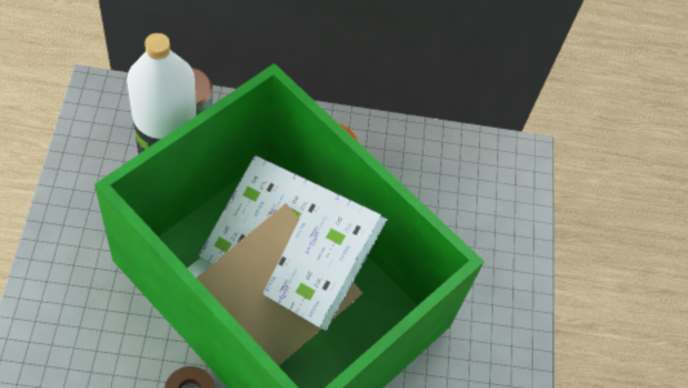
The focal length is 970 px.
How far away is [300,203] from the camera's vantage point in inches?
51.06

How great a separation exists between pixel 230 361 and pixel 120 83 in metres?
0.557

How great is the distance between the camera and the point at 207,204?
57.96 inches

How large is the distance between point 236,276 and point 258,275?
0.029m

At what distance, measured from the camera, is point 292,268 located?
126.5 cm

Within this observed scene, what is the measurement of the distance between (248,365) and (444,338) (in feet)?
1.141

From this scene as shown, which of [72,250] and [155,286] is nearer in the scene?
[155,286]

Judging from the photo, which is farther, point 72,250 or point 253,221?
point 72,250

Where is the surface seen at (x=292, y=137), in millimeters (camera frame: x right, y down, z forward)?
(-75, -82, 1410)

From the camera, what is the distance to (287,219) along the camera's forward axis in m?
1.286

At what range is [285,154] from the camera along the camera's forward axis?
146.3 cm

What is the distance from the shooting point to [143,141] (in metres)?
1.364

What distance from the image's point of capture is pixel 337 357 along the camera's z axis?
137.2 centimetres

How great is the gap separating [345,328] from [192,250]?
0.251m

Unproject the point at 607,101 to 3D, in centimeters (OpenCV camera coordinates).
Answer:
(77.6, -27.4, 285.6)

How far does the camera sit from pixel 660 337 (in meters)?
2.492
